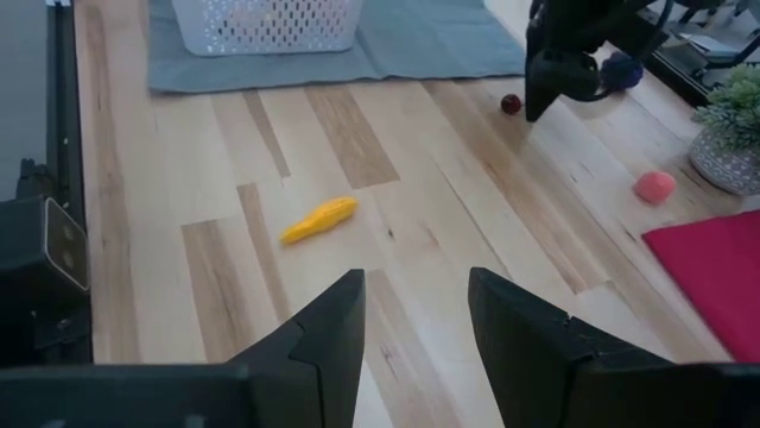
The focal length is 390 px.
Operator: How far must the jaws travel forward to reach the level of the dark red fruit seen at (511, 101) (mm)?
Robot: 353 mm
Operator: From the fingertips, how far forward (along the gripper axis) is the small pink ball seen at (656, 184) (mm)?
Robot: 273 mm
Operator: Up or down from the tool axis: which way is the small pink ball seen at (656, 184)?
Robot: down
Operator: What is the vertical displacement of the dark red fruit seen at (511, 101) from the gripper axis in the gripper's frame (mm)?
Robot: 25 mm up
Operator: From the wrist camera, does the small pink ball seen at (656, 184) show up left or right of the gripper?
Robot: right
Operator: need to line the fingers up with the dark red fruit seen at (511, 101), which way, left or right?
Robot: right
